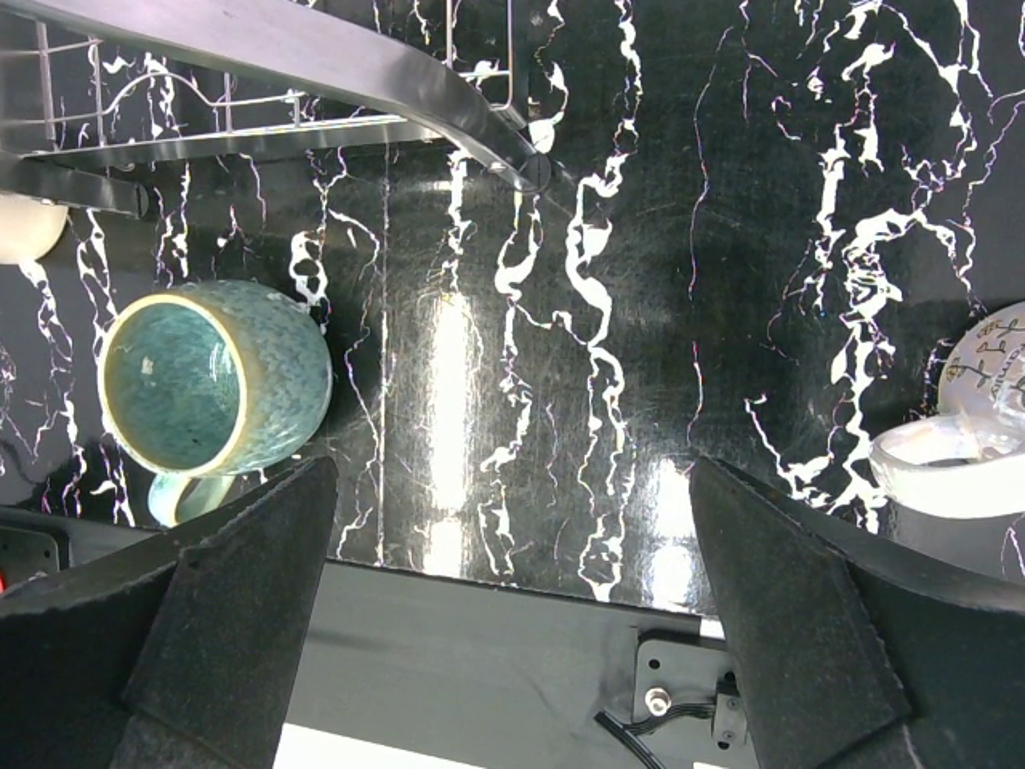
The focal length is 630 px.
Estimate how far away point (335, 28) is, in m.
0.172
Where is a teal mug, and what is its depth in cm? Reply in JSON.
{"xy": [215, 369], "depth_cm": 38.2}
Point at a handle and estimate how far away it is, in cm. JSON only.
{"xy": [168, 508], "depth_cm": 33.8}
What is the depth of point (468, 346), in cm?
35.6
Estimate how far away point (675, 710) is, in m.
0.344
